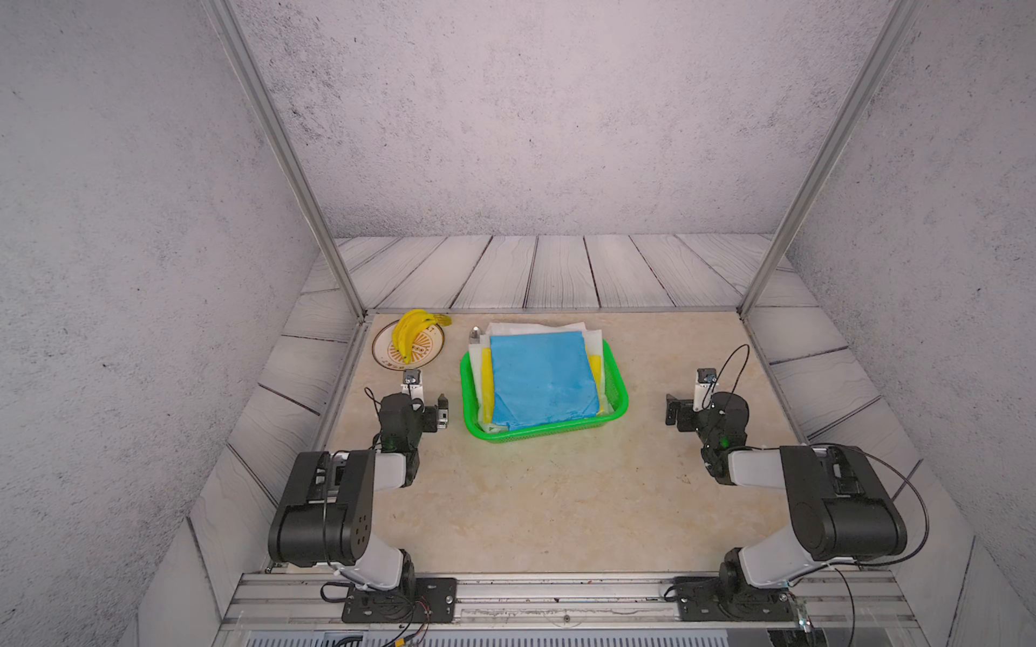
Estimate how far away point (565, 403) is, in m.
0.91
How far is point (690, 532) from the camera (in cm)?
83.1
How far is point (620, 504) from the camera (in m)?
0.87
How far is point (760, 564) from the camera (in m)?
0.61
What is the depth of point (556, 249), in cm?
111.4
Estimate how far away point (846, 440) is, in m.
0.89
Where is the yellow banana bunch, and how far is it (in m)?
(410, 322), 1.124 m
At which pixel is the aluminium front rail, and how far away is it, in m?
(643, 608), 0.742 m
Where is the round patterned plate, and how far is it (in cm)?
(428, 345), 114.6 cm
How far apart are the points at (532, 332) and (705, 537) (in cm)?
57.6
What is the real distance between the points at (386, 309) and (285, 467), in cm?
53.7
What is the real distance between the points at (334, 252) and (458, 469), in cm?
66.1
